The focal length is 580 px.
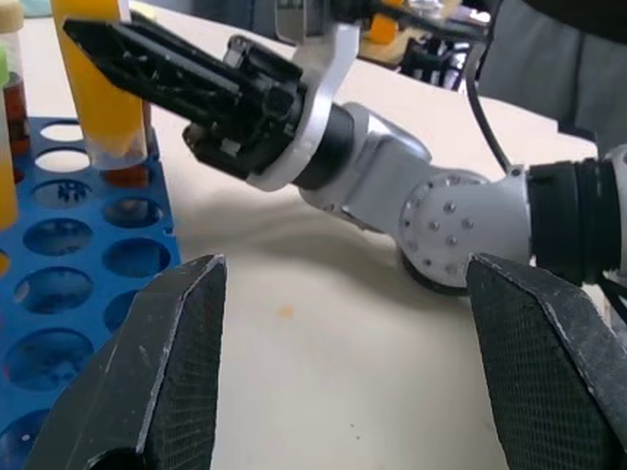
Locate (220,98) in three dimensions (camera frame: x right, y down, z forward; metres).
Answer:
(-0.041, -0.061, 0.254)

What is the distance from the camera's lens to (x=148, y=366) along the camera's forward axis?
0.066 meters

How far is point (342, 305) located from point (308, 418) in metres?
0.077

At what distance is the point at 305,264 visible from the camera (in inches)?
12.90

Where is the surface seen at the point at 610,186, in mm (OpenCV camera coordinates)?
(140, -23, 273)

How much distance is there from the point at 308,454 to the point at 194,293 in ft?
0.543

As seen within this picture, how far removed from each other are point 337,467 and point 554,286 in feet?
0.545

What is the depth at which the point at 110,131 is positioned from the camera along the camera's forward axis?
0.267 metres

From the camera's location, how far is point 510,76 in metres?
0.892

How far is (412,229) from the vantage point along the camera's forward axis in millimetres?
307

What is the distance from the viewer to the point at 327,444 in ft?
0.760

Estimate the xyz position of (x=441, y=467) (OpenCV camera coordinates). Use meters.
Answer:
(0.051, 0.093, 0.232)

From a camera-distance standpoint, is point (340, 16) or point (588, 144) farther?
point (588, 144)

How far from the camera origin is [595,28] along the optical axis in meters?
0.835

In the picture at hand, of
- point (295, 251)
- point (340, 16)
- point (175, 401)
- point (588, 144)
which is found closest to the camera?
point (175, 401)

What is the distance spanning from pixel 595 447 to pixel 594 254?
0.239 meters

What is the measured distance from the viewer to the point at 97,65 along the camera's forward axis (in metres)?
0.235

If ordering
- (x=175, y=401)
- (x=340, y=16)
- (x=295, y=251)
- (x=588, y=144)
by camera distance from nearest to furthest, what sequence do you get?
1. (x=175, y=401)
2. (x=340, y=16)
3. (x=295, y=251)
4. (x=588, y=144)

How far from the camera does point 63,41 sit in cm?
24.2

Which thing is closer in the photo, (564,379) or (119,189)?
(564,379)

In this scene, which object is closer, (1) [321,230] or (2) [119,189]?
(2) [119,189]

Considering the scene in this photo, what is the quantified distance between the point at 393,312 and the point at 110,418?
255 millimetres

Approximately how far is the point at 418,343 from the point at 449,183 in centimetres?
8.3
